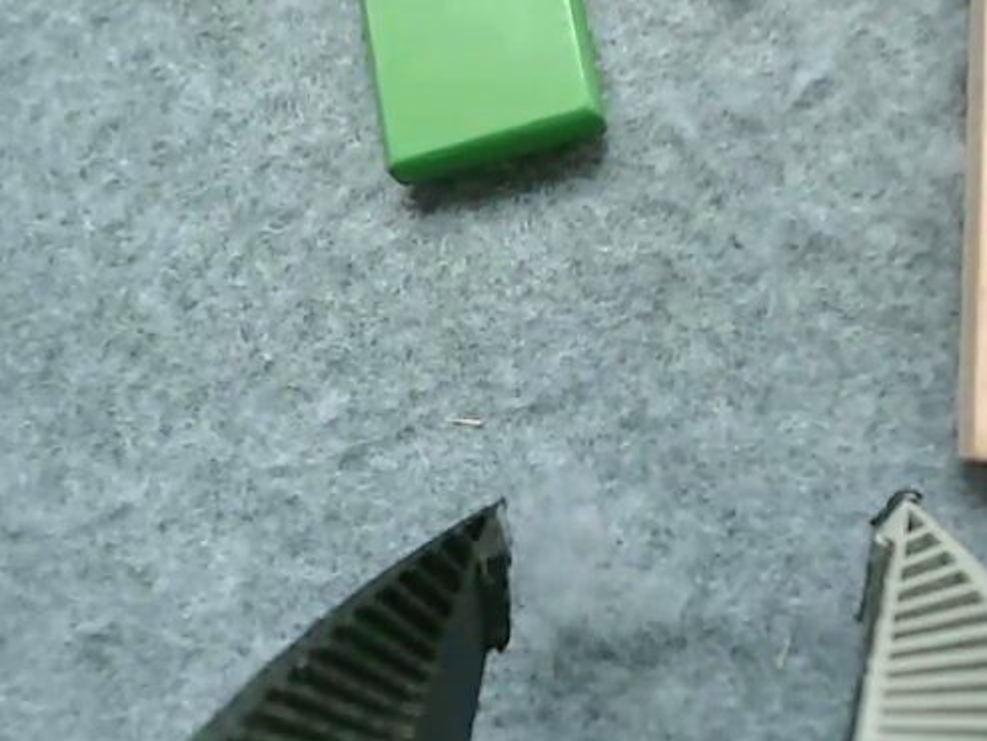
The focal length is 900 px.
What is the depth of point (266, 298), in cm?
15.4
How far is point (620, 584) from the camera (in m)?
0.136
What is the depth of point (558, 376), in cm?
14.2
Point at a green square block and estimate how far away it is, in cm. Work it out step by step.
Location: (480, 48)
Edge pixels: (370, 74), (589, 27)
Size in the image = sqrt((589 - 370)^2 + (74 - 27)^2) = 224 px
Physical size ≈ 3.5 cm
Distance from the camera = focal length * physical size / size in the image = 900 * 3.5 / 224 = 14.1 cm
